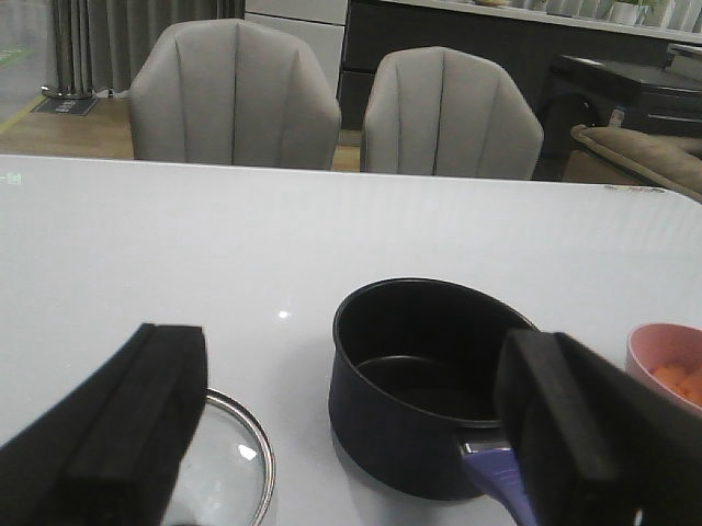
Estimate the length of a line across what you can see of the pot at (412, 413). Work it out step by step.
Physical span ≈ 17.6 cm
Edges: (432, 279), (432, 498)
Apparent span = 498 − 279 = 219 px
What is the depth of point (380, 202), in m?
0.850
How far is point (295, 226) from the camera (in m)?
0.739
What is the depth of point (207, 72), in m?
1.292
